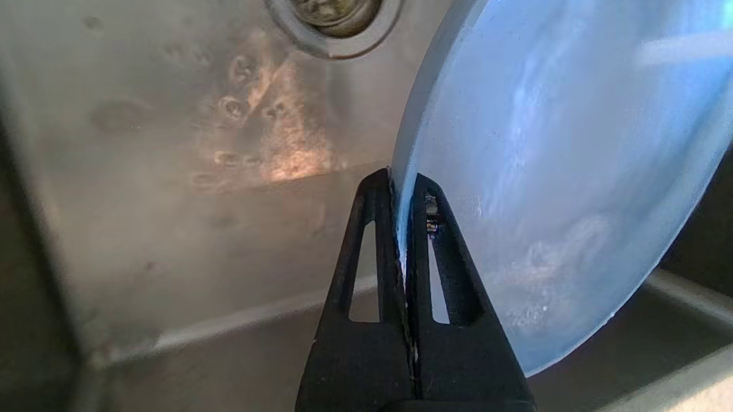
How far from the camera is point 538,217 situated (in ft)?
0.644

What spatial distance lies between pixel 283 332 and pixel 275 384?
0.197 ft

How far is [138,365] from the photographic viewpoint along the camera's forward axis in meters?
0.336

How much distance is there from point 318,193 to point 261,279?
8.9 centimetres

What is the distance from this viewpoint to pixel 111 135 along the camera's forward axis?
305mm

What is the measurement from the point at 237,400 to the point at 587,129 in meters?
0.266

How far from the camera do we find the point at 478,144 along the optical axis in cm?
16.2

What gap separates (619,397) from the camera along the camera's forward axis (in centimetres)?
31.8

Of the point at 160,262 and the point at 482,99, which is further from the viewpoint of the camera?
the point at 160,262

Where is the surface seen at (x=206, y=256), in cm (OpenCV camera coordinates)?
(-13.0, 4.1, 35.9)

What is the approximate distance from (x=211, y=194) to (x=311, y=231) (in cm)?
9.2

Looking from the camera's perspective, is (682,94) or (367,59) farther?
(367,59)

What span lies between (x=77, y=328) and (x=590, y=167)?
1.165ft

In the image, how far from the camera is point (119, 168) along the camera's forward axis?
315 millimetres

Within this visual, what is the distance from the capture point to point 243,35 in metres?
0.321

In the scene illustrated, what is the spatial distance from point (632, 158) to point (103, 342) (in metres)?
0.371

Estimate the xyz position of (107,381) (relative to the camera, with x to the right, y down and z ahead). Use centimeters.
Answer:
(-18.7, 12.7, 31.4)

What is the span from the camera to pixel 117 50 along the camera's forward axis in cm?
28.8

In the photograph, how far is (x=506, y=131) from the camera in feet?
0.550

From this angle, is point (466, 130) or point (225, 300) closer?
point (466, 130)

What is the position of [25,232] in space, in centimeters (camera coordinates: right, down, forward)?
(-21.9, 1.7, 27.6)
